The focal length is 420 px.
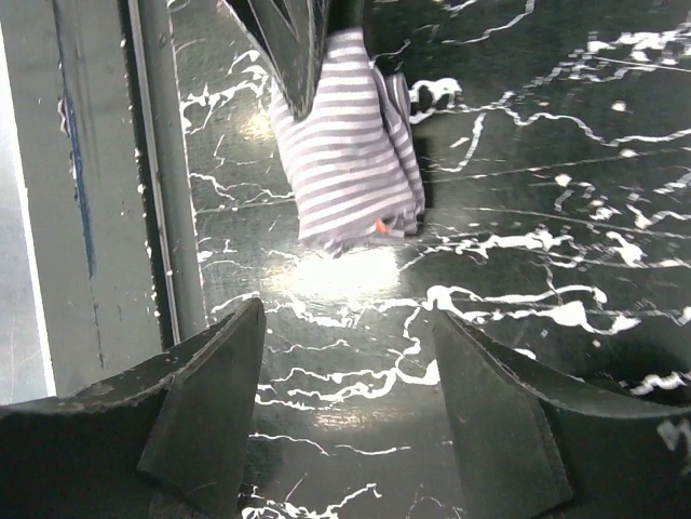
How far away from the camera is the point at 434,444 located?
28.1 centimetres

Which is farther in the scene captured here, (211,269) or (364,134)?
(211,269)

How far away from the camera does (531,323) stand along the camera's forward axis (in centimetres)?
25.8

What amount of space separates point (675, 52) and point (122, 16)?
1.225ft

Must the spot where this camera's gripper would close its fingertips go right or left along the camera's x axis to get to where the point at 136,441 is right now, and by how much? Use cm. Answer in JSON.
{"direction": "left", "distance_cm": 3.1}

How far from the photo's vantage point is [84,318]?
352mm

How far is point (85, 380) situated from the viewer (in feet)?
1.166

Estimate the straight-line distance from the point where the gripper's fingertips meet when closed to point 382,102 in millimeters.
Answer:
112

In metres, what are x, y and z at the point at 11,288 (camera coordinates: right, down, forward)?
(-0.303, 0.021, 0.374)

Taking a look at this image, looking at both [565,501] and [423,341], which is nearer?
[565,501]

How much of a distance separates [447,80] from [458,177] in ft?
0.198

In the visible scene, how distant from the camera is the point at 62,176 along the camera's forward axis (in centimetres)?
34.8

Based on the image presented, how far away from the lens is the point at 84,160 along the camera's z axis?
34.2 centimetres

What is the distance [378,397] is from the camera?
0.290m

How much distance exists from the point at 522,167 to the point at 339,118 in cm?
12.5

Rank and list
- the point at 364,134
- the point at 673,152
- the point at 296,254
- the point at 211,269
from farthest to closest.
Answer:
the point at 211,269 → the point at 296,254 → the point at 673,152 → the point at 364,134

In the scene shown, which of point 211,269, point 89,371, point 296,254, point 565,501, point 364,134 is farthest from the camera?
point 89,371

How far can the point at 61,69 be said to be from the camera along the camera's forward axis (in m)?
0.340

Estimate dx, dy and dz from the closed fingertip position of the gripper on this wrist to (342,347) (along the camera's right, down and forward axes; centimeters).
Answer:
(-0.3, 3.8, 14.5)

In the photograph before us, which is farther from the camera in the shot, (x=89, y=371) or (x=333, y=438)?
(x=89, y=371)

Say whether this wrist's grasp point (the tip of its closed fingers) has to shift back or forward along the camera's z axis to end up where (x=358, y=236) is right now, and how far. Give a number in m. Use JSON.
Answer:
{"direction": "forward", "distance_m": 0.062}

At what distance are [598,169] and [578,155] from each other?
0.014m

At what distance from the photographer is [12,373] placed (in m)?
0.381

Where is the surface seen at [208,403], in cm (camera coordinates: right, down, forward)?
(-3.2, 3.1, 9.4)

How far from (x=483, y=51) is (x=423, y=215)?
0.105 m

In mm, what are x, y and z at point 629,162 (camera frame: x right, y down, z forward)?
(159, -57, 237)

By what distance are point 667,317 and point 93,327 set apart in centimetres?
41.1
